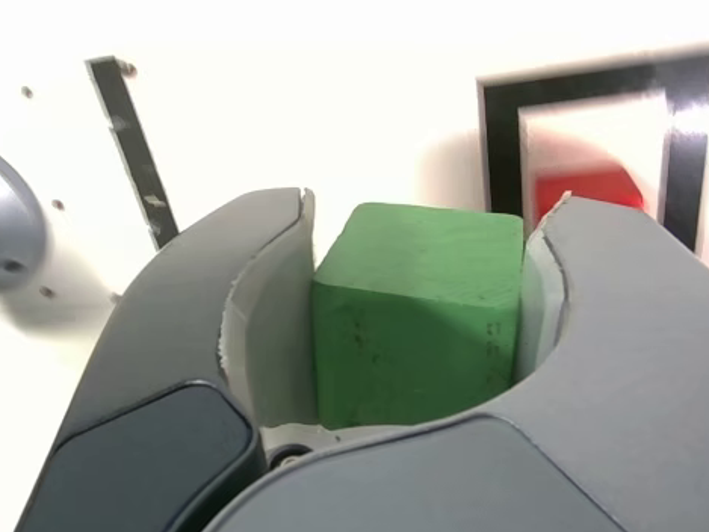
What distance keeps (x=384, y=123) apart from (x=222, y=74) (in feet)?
0.27

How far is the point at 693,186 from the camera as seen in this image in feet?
0.92

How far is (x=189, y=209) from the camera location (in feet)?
1.07

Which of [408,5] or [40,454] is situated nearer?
[408,5]

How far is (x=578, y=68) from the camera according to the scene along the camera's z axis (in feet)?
0.86

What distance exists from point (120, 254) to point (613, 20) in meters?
0.29

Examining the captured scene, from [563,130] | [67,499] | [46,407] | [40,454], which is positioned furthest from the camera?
[40,454]

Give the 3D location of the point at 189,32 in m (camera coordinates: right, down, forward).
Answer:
(-0.079, -0.112, 0.275)

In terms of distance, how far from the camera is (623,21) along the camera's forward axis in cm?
25.0

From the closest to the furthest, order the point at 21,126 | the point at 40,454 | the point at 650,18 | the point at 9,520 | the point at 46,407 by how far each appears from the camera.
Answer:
the point at 650,18
the point at 21,126
the point at 46,407
the point at 40,454
the point at 9,520

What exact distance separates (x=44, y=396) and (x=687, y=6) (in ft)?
1.50

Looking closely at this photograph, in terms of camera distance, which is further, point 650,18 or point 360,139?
point 360,139

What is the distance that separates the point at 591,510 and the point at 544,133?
247mm

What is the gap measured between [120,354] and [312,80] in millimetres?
224

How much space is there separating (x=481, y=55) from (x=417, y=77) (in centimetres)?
2.9

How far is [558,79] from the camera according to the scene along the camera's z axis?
0.27 metres

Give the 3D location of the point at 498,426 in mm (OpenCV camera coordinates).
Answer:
(15, 17, 63)

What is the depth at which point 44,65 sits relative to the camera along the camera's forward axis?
29.3 cm

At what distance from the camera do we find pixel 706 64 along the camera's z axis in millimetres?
254

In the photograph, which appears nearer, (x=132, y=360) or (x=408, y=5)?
(x=132, y=360)

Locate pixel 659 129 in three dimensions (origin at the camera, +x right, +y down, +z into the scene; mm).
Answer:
(136, -61, 271)

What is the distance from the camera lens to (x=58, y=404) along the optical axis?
1.414ft

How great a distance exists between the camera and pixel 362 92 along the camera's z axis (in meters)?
0.28
